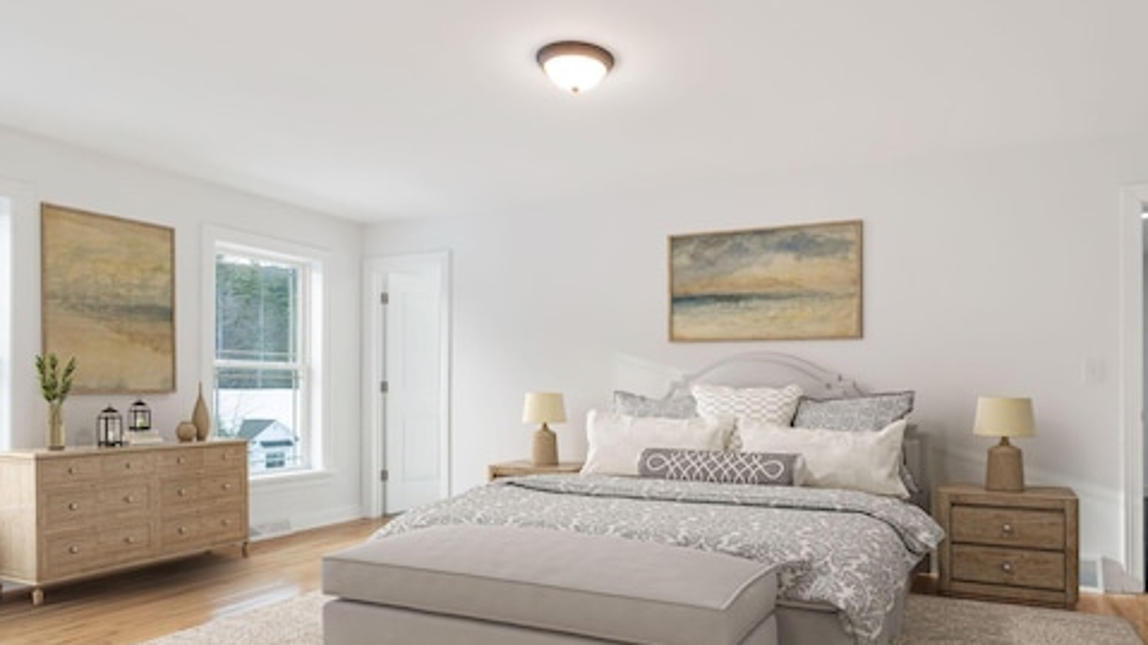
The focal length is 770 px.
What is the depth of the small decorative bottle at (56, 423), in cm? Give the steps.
Edge pixels: (56, 401), (56, 450)
True span ≈ 24.8 cm
Span in the image = 450 − 401 = 49 px
Depth = focal length × true span / span in the image = 770 × 24.8 / 49 = 389.7 cm
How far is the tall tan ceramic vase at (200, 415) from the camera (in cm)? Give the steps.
Edge pixels: (198, 382), (201, 441)
True span ≈ 35.9 cm
Span in the image = √((201 − 198)² + (441 − 382)²) = 59 px
Depth = focal length × true span / span in the image = 770 × 35.9 / 59 = 468.5 cm
